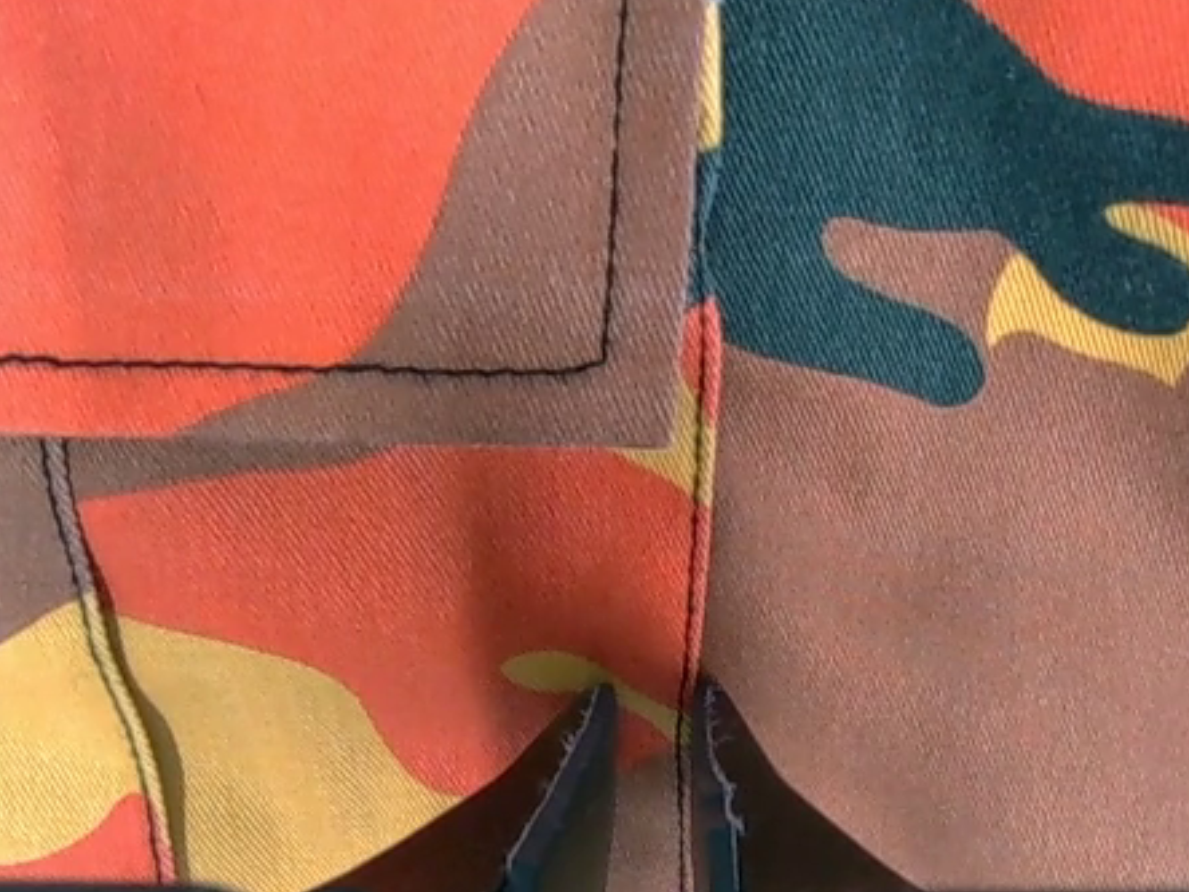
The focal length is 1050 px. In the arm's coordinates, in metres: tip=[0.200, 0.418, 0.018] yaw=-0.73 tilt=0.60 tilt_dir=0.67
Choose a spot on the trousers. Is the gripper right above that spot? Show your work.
Trousers: at (1043, 478)
Spot straight below the gripper: (650, 713)
Offset right in the image: about 0.045 m
Offset up in the image: about 0.038 m
Image right, in the arm's axes = (cos(yaw), sin(yaw)) = (cos(-0.73), sin(-0.73)) = (0.745, -0.667)
Image up, in the arm's axes = (-sin(yaw), cos(yaw)) = (0.667, 0.745)
Move = offset right * image right + offset up * image up = 0.045 * (0.745, -0.667) + 0.038 * (0.667, 0.745) = (0.059, -0.002) m
New position = tip + move = (0.200, 0.418) + (0.059, -0.002) = (0.259, 0.416) m
Distance to move = sqrt(0.059^2 + (-0.002)^2) = 0.059 m
Lined up (within 0.02 m)? 0.059 >= 0.02, so no
